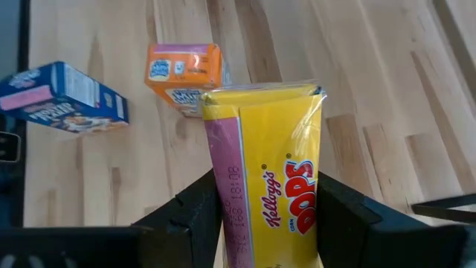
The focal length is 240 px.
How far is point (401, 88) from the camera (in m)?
0.32
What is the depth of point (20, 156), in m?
0.36
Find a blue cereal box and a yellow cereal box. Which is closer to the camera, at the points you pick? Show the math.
Blue cereal box: at (52, 96), depth ≈ 24.0 cm
Yellow cereal box: at (263, 120), depth ≈ 7.6 cm
Compare the depths: 7.6 < 24.0
Closer to the camera: yellow cereal box
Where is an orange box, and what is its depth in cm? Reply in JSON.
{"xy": [186, 69], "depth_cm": 22.7}
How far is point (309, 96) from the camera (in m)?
0.08
